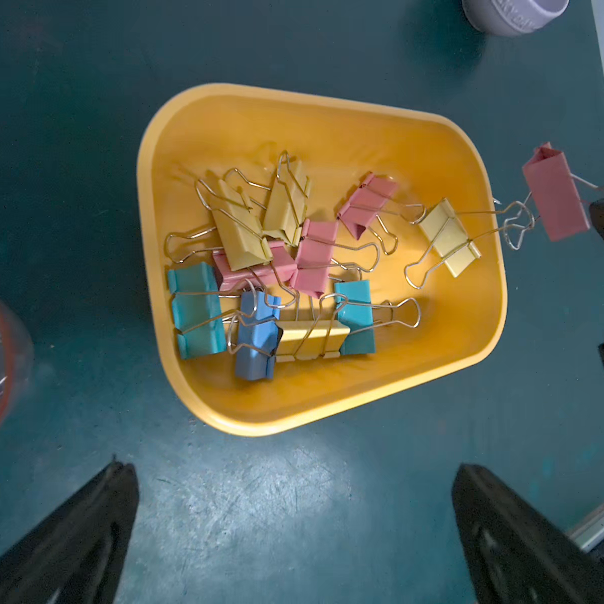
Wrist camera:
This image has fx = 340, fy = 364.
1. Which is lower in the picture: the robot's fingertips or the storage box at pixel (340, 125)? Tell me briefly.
The robot's fingertips are lower in the picture.
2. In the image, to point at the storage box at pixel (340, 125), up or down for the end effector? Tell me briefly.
Up, as the camera sees it.
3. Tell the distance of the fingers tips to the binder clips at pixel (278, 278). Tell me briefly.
It measures 126 millimetres.
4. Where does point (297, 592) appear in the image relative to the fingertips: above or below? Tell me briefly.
Point (297, 592) appears below the fingertips in the image.
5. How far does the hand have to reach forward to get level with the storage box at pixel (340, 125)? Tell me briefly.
175 millimetres more.
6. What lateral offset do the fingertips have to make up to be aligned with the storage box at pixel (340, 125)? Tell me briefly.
29 millimetres right, roughly.
